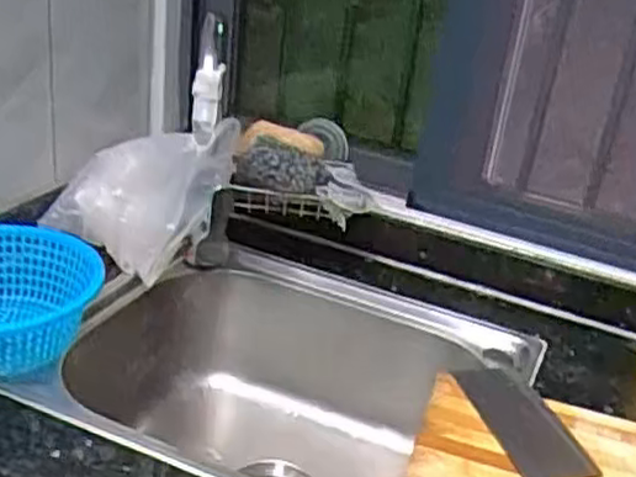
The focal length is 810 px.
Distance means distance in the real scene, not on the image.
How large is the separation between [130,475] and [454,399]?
1.022ft

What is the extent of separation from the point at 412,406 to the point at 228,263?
29.5 centimetres

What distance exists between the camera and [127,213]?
978 mm

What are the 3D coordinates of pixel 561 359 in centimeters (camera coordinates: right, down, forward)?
(28.3, 14.1, 93.6)

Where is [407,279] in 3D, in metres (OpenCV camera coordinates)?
(0.119, 0.054, 1.081)

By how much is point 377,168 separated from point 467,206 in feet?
0.513

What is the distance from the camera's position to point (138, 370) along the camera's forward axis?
1.094 m

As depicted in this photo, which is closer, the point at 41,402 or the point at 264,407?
the point at 41,402

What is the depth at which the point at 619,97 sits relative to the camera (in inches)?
51.19

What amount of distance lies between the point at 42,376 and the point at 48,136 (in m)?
0.316

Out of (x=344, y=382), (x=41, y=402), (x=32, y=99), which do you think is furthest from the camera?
(x=344, y=382)

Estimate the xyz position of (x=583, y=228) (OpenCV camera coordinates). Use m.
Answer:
(0.329, -0.012, 0.997)

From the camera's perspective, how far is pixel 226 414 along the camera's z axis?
1074mm

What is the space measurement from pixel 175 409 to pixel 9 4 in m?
0.541

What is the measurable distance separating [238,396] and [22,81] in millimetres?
469

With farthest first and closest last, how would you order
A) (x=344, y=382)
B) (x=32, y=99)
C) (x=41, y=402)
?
(x=344, y=382) → (x=32, y=99) → (x=41, y=402)

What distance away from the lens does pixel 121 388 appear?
1.099 m

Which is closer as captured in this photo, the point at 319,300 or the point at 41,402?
the point at 41,402

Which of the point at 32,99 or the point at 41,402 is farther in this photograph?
the point at 32,99

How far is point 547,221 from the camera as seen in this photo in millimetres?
1000

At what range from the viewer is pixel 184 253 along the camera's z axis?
1016 mm

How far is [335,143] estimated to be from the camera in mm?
1058

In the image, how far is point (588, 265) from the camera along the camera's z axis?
100.3 centimetres
